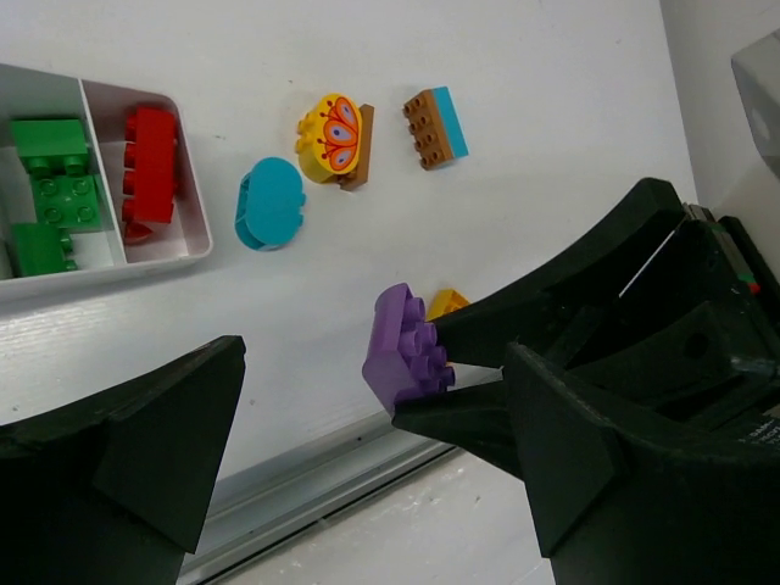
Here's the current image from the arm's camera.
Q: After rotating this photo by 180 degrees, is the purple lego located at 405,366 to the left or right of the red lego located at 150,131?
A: Left.
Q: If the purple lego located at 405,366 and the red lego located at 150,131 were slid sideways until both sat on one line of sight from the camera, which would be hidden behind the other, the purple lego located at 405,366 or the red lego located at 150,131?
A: The red lego.
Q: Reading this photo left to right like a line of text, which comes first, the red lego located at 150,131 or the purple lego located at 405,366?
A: The red lego.
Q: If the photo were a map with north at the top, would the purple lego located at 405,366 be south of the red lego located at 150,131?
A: Yes.
